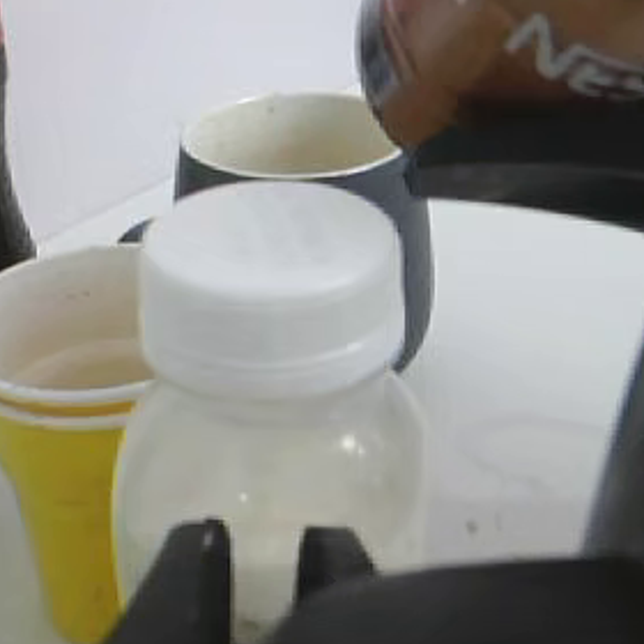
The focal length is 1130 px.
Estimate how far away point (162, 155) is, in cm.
53.8
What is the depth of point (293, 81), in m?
0.603
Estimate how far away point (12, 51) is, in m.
0.451
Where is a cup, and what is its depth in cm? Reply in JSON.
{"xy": [44, 336], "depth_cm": 28.6}
